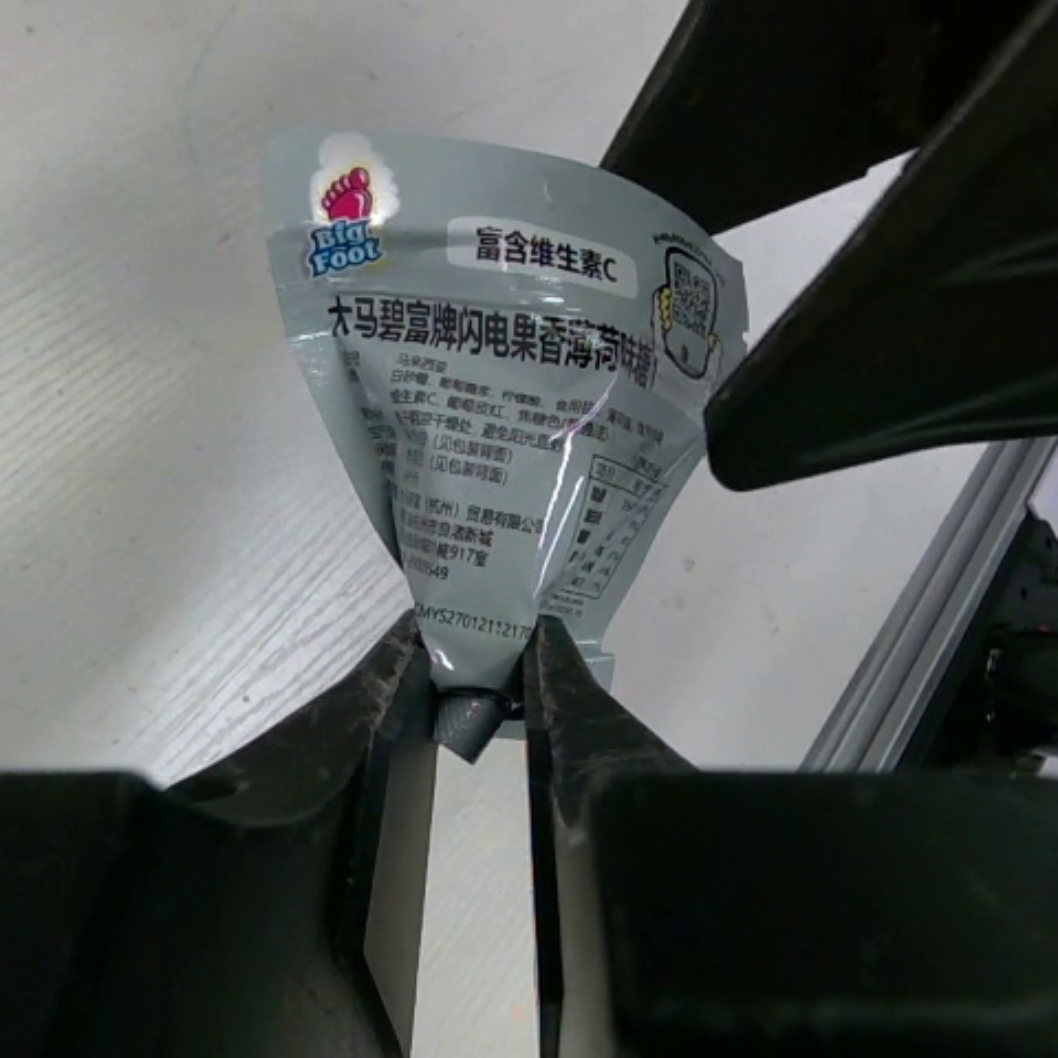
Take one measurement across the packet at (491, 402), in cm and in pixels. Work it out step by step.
True span ≈ 7.2 cm
Edges: (341, 459), (744, 307)
Span in the image = √((744 − 341)² + (459 − 307)²) = 431 px
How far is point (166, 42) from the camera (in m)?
0.240
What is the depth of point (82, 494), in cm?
22.4
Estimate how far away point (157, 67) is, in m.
0.239
